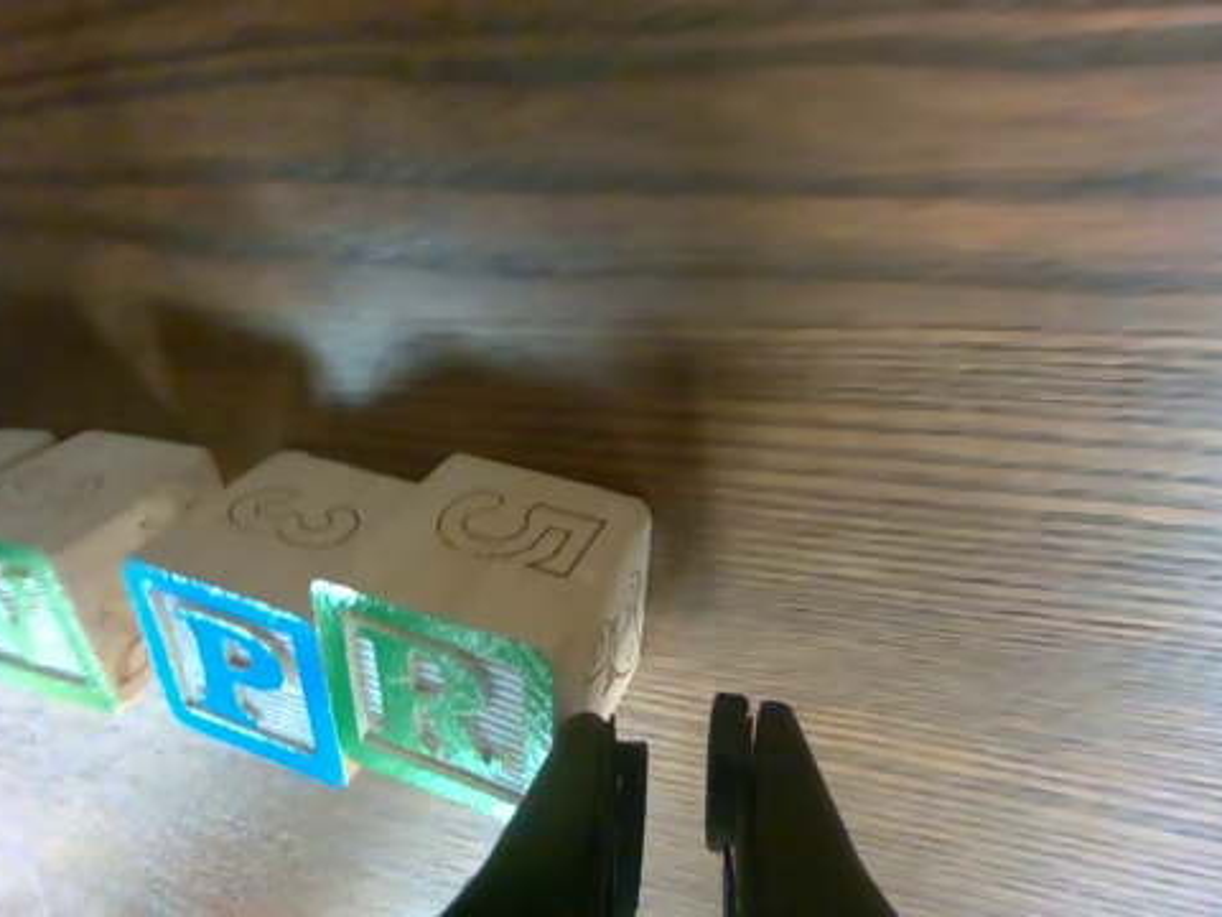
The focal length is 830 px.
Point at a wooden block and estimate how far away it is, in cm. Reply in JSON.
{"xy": [26, 543], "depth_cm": 11.0}
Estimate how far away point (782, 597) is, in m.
0.11
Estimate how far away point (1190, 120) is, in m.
0.07
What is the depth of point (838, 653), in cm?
10.9
